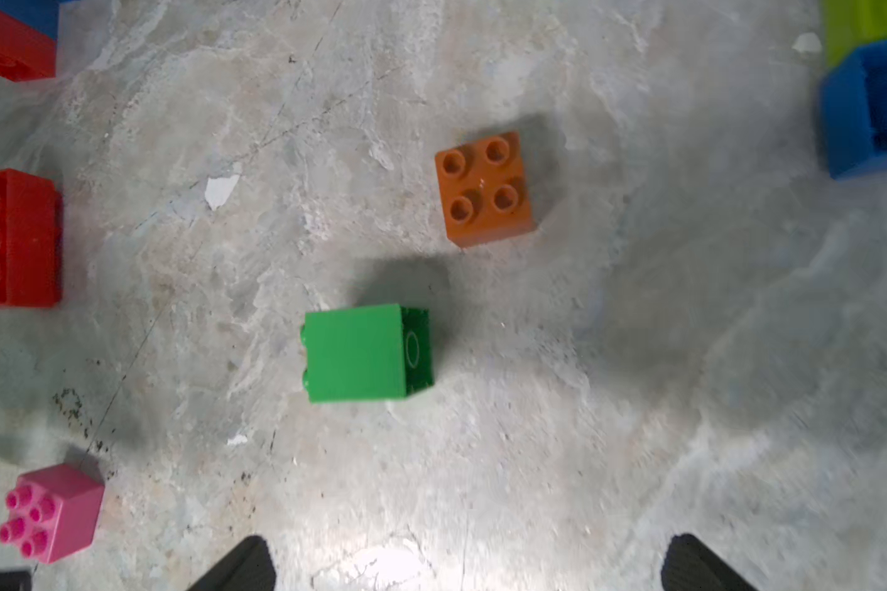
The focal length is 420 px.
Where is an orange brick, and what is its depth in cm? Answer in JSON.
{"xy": [482, 179], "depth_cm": 15.7}
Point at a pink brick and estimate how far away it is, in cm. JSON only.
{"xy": [55, 497], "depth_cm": 20.0}
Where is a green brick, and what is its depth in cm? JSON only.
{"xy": [365, 345], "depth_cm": 15.3}
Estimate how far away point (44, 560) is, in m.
0.200
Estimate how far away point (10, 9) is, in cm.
21.4
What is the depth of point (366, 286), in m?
0.186
